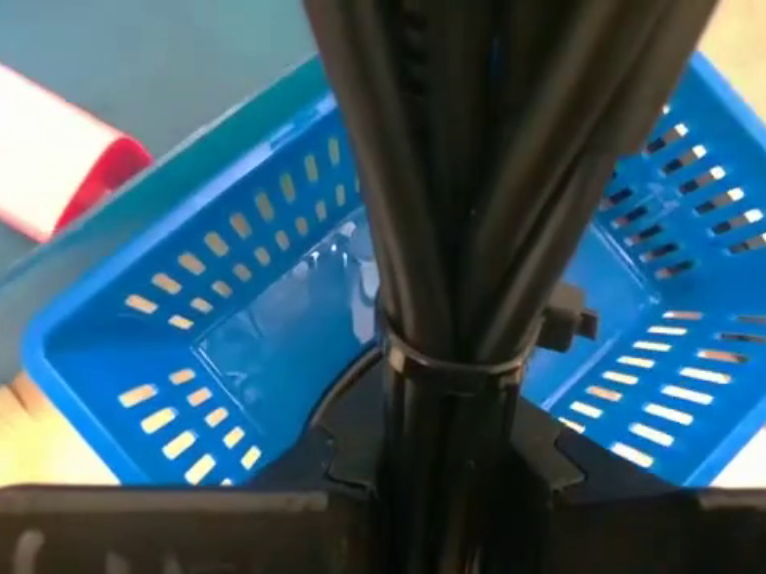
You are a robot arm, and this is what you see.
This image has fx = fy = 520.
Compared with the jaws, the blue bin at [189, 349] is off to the left.
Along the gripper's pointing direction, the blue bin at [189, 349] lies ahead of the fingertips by 39 millimeters.
